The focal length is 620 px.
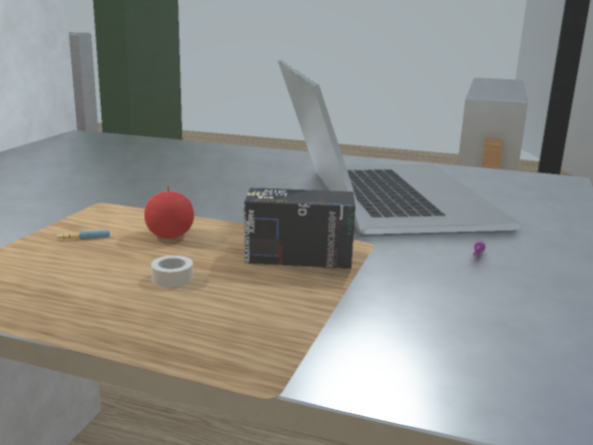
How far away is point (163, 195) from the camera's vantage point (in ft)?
2.685

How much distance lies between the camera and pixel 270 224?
750 mm

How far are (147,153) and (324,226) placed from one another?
0.663m

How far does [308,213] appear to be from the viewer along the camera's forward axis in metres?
0.744

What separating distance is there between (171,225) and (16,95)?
0.716m

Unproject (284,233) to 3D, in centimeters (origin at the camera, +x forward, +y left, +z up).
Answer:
(75.3, 1.4, -1.3)

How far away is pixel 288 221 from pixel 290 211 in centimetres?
1.3

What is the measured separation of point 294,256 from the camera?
763 millimetres

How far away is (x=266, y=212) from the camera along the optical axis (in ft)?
2.447

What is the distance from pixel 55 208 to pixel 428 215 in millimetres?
564

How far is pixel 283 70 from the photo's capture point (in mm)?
1070

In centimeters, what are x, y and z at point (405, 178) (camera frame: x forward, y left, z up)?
(111.7, -19.1, 7.7)

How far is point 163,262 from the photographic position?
2.383 ft

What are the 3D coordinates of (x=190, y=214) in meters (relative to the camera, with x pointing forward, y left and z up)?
(0.826, 0.141, 0.010)

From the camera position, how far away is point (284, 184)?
3.619ft

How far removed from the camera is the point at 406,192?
1.033m

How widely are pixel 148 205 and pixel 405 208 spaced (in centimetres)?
38.4
